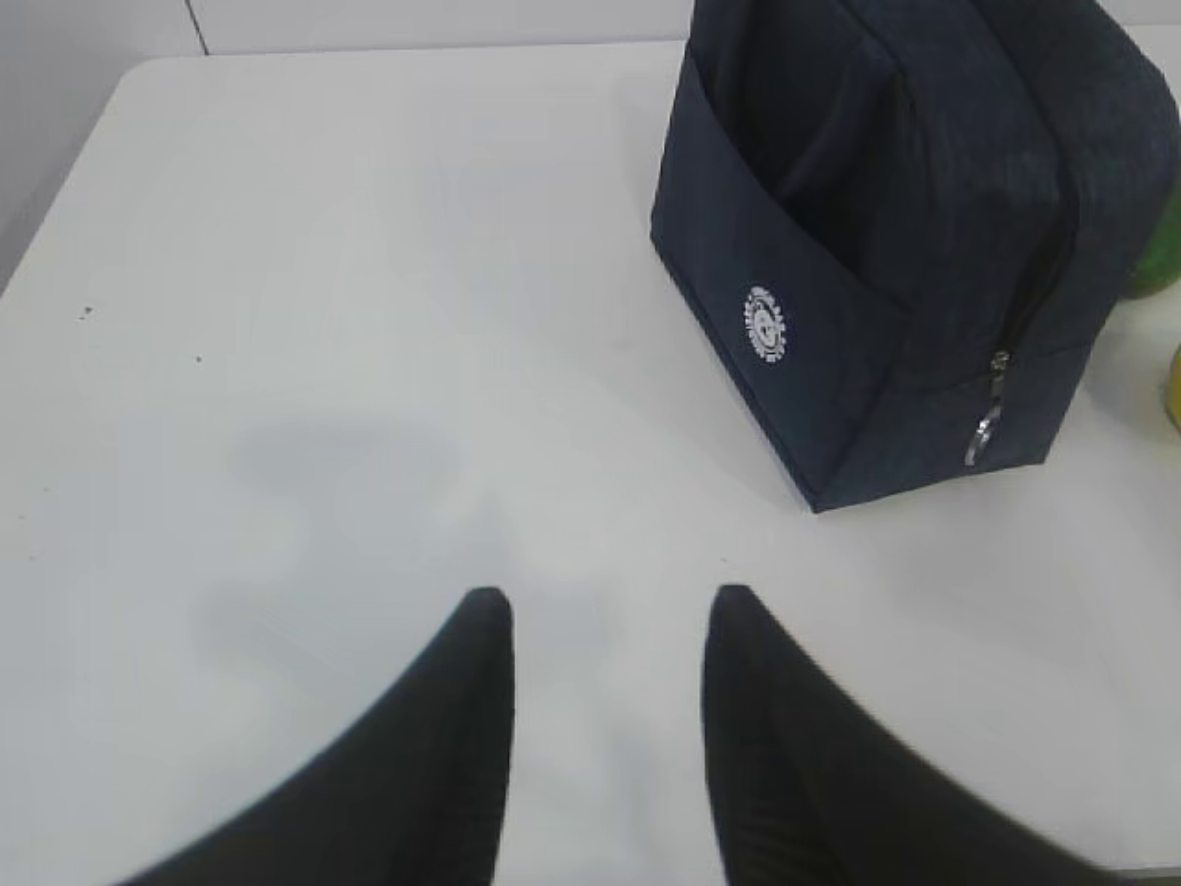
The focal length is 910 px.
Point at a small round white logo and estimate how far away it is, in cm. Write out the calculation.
Location: (764, 318)
Opposite edges: (756, 286), (775, 363)
Size in pixels = √((775 - 756)² + (363 - 286)²) = 79 px
Physical size ≈ 3.5 cm
Distance from the camera = focal length · physical size / size in pixels = 910 · 3.5 / 79 = 40.3 cm
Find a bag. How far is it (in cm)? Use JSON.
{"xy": [912, 194], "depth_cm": 30.4}
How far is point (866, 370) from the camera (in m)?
0.346
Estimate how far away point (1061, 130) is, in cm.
30.4
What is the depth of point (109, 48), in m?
0.621
